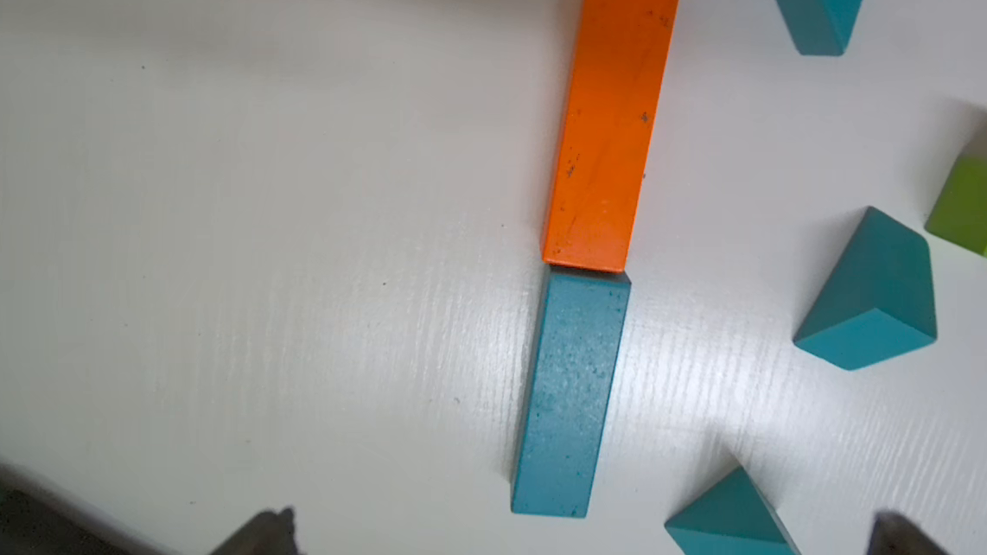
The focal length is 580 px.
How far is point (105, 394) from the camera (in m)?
0.202
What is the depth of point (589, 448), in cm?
21.3
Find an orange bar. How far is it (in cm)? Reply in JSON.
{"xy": [626, 25], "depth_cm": 18.0}
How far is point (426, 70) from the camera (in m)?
0.189
